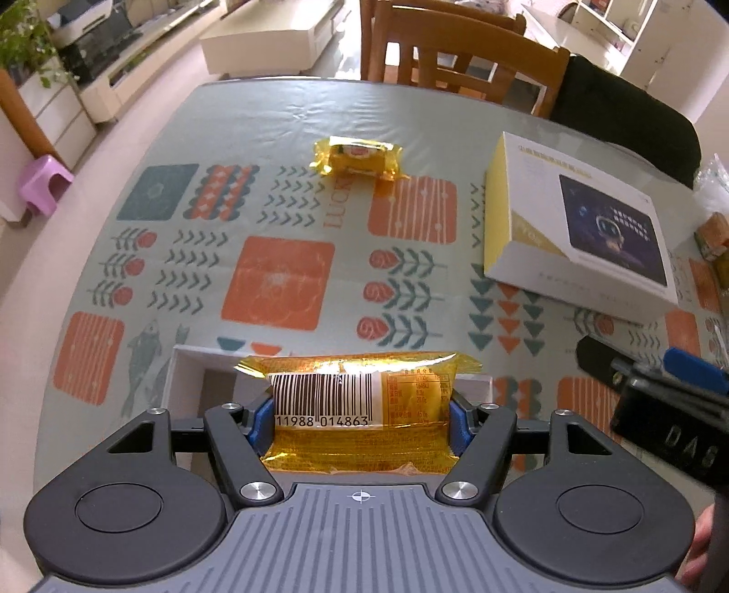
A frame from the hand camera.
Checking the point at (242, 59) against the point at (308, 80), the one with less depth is the point at (308, 80).
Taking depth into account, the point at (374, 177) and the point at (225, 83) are 15.2 inches apart.
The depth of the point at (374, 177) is 15.8 inches.
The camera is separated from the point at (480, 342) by 12.8 inches.
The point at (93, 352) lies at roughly 11.9 inches from the camera.
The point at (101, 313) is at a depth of 12.6 inches.
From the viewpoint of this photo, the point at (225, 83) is 19.5 inches away.
